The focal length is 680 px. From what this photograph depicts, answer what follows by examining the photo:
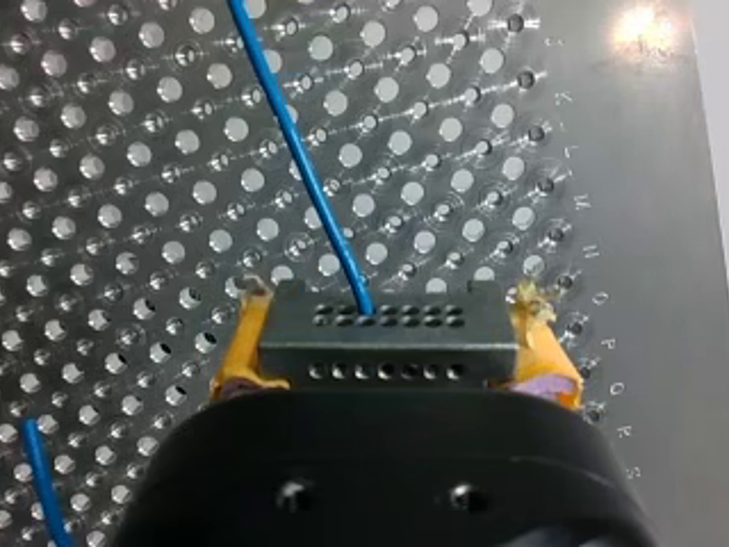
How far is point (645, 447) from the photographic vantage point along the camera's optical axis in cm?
31.7

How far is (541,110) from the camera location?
28.5cm

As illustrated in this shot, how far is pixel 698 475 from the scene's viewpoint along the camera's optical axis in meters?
0.318

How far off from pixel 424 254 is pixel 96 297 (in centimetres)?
14.0

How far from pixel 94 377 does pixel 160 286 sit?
0.052m

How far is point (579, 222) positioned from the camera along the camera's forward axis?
29.5cm

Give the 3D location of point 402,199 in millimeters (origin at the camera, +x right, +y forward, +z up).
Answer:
(16, 290, 31)

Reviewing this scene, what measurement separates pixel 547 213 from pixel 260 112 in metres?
0.127

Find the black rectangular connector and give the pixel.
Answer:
(383, 331)

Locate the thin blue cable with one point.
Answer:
[304,169]

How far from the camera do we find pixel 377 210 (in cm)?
29.1

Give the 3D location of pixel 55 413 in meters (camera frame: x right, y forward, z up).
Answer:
(-0.136, 0.308, -0.062)

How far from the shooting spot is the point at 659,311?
0.301m

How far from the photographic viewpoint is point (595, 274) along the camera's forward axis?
30.0 centimetres

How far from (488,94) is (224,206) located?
11.8 cm

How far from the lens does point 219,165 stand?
0.280 m
